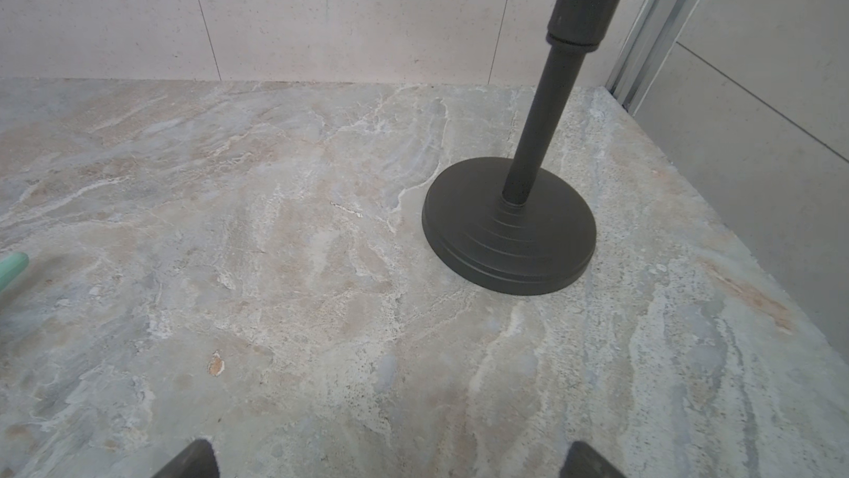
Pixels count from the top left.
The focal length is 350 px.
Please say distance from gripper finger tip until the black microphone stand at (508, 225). 17.1 cm.
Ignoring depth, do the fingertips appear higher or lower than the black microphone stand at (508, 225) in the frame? Lower.
